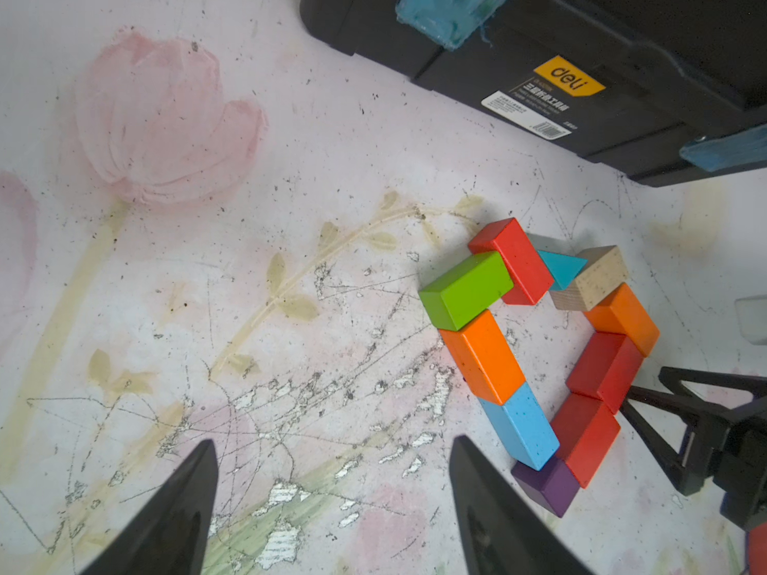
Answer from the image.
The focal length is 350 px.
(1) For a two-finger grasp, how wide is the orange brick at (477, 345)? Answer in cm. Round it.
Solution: It's about 4 cm across.
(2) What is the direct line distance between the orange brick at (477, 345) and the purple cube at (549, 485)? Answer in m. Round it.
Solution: They're about 0.11 m apart.
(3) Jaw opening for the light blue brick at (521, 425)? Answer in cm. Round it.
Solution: I'd say 4 cm.
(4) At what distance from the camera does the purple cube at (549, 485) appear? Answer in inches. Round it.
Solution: Roughly 10 in from the viewpoint.
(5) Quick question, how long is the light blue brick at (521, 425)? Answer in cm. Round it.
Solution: Estimated 5 cm.
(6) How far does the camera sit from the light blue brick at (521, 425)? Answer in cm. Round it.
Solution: 25 cm.
